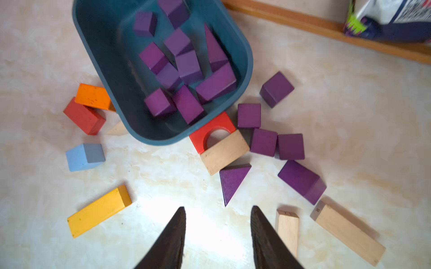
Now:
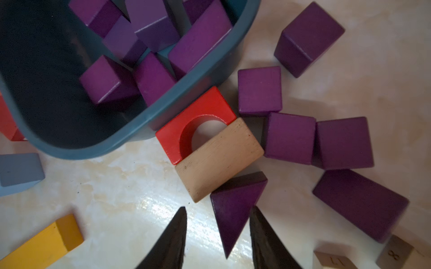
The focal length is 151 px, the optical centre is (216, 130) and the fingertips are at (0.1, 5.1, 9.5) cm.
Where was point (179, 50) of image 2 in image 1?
[203, 87]
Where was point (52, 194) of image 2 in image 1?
[110, 171]
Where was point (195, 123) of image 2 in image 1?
[211, 131]
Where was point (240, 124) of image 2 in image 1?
[237, 133]
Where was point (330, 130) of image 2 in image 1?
[284, 139]
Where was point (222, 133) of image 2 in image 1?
[227, 138]
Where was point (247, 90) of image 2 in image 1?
[242, 115]
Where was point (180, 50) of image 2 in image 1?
[204, 87]
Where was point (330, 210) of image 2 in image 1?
[287, 186]
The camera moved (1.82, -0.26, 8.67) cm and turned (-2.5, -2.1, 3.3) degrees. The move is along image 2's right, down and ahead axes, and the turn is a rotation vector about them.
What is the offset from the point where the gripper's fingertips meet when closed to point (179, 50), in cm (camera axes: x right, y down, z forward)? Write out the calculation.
Match in image 1: (203, 87)
Lens distortion: small
With the camera's turn undone = (203, 87) rotated by (2.5, 2.1, -3.3) degrees = (206, 81)
Disparity in y = 81 - 50 = 31 px
Pixels from centre = 81 - 130 = -49 px
Depth = (focal length · move down - pixels from centre · move ahead) / disparity = (151 · (-0.26) - (-49) · 8.67) / 31 = (-39.26 - (-424.83)) / 31 = 385.57 / 31 = 12.4 cm
Right of the camera ≈ -3.0 cm
Down from the camera ≈ -6.1 cm
Offset = (right, down, depth) - fingertips = (-3.0, -6.1, 12.4) - (0.1, 5.1, 9.5) = (-3.1, -11.2, 2.9) cm
Would the fingertips close on that exact spot? no
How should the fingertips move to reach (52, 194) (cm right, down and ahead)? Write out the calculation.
Match in image 1: (110, 171)
Lens distortion: small
With the camera's turn undone = (110, 171) rotated by (2.5, 2.1, -3.3) degrees = (121, 169)
Disparity in x = 121 - 52 = 69 px
Pixels from centre = 121 - 216 = -95 px
Depth = (focal length · move right - pixels from centre · move ahead) / disparity = (151 · 1.82 - (-95) · 8.67) / 69 = (274.82 - (-823.65)) / 69 = 1098.47 / 69 = 15.9 cm
Right of the camera ≈ -17.3 cm
Down from the camera ≈ 6.4 cm
Offset = (right, down, depth) - fingertips = (-17.3, 6.4, 15.9) - (0.1, 5.1, 9.5) = (-17.4, 1.3, 6.4) cm
Would the fingertips close on that exact spot? no
